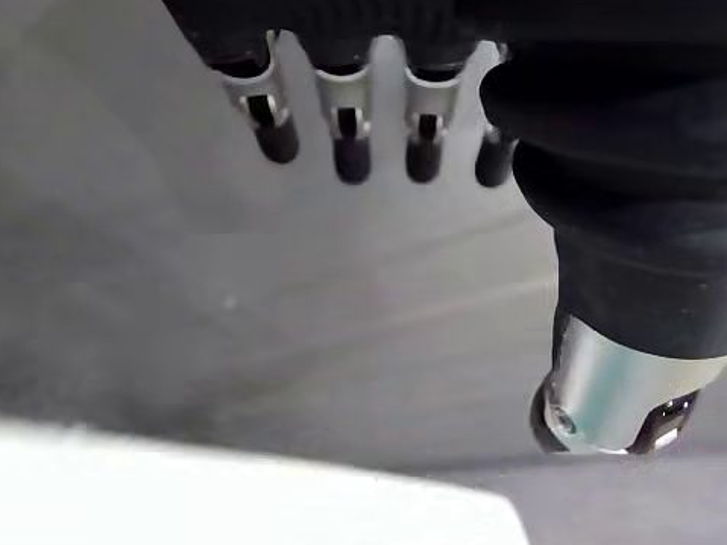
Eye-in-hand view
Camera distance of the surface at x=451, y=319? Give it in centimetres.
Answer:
21.9 centimeters
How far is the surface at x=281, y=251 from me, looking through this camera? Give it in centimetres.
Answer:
19.7 centimeters
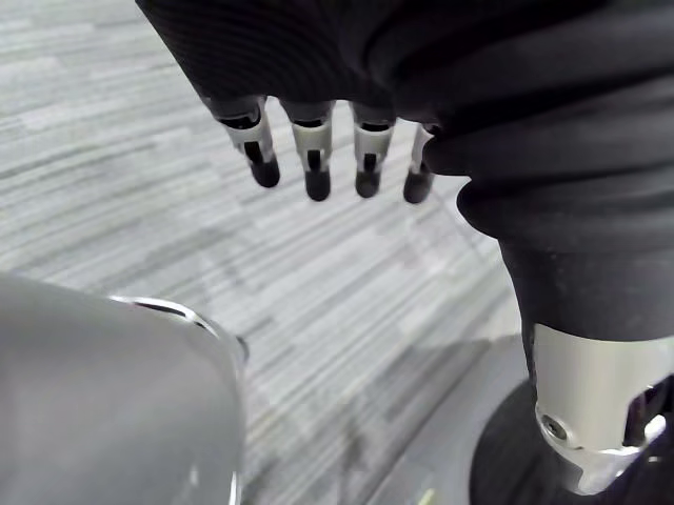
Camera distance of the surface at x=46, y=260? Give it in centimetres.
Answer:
50.6 centimeters
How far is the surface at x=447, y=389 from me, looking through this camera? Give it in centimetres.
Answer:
69.8 centimeters
